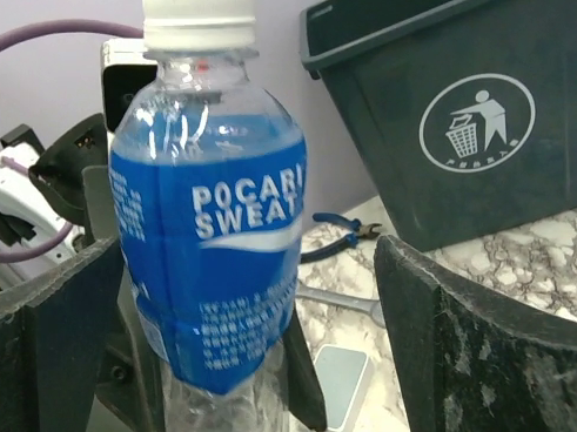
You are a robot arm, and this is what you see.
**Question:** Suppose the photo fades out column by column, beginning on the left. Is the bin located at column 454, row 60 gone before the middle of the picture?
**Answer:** no

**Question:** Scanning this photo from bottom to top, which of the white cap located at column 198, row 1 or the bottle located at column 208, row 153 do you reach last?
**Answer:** the white cap

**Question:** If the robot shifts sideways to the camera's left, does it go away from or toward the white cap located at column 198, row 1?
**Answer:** toward

